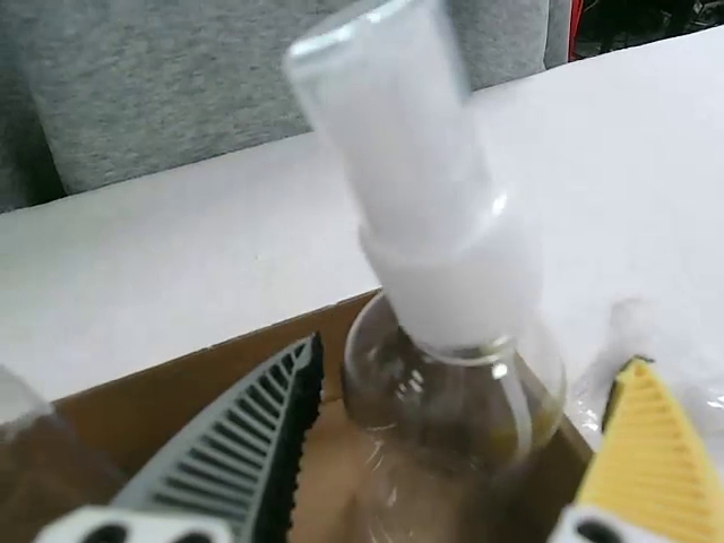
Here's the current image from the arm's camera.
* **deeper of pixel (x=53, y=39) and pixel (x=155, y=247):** Pixel (x=155, y=247)
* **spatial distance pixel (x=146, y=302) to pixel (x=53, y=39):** 143 mm
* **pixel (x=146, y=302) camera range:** 276 mm
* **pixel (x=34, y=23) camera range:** 254 mm
